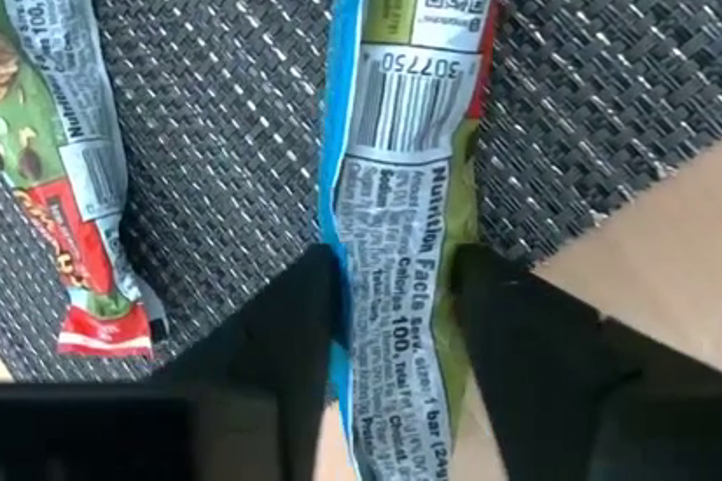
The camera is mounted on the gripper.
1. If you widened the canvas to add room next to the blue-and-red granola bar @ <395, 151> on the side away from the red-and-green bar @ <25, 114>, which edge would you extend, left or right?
Right
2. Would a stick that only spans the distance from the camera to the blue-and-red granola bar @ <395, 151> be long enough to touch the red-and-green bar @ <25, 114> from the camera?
No
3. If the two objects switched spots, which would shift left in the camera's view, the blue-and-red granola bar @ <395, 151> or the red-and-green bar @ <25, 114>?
The blue-and-red granola bar
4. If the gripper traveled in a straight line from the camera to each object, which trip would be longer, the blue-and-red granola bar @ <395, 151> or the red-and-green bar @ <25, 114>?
The red-and-green bar
